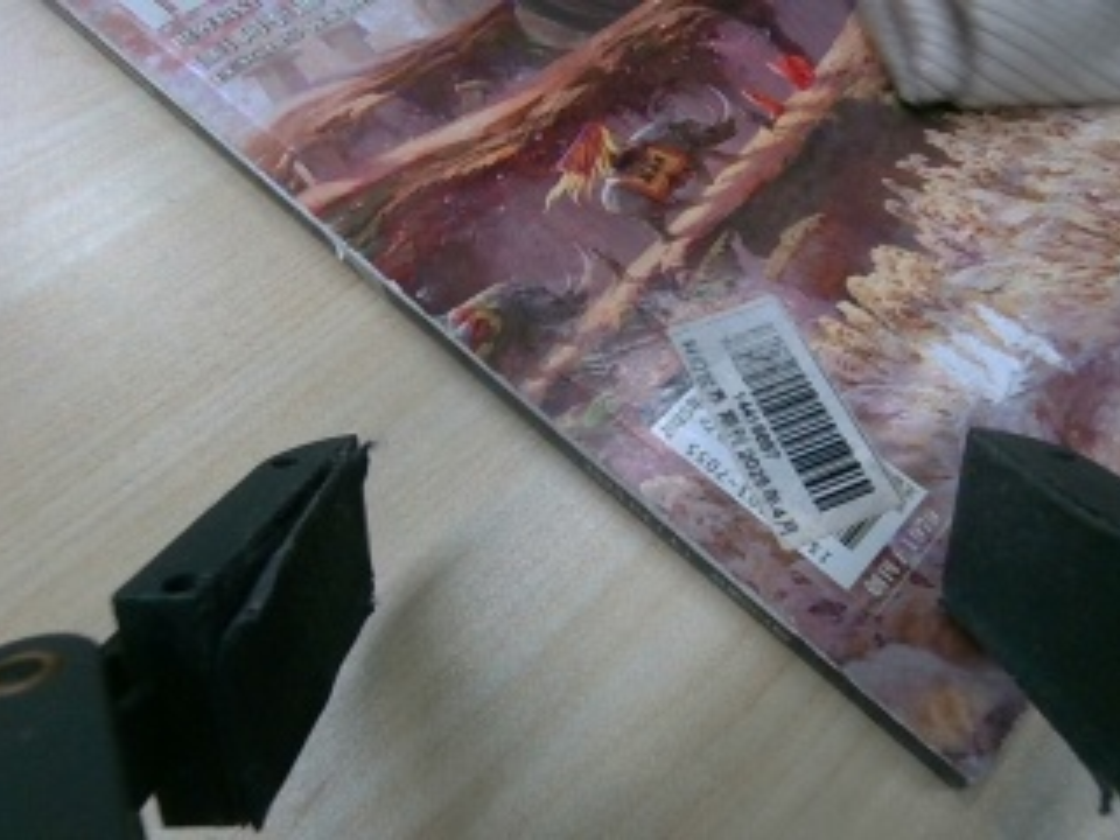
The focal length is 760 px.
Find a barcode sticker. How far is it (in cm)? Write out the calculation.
Location: (792, 435)
Opposite edges: (724, 316), (843, 526)
Size in the image = √((843 - 724)² + (526 - 316)²) = 241 px
Real size ≈ 3.8 cm
Distance = focal length · real size / size in the image = 760 · 3.8 / 241 = 12.0 cm
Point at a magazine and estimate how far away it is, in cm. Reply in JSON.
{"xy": [775, 274], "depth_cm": 12.6}
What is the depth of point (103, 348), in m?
0.132
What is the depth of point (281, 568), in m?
0.070
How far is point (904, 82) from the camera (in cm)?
14.8
